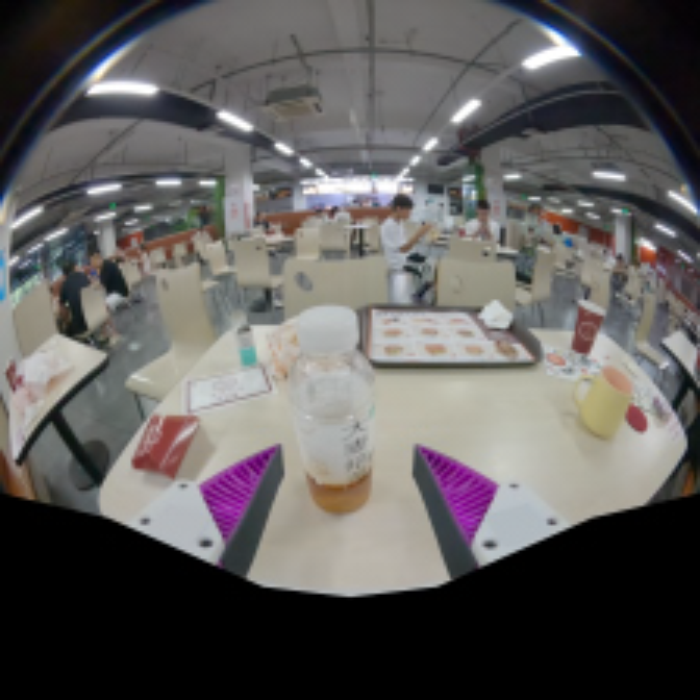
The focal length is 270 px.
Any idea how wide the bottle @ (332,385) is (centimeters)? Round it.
6 centimeters
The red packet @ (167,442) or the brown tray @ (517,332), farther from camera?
The brown tray
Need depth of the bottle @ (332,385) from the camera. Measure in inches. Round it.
7 inches
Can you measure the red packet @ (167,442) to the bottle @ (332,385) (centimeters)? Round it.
28 centimeters
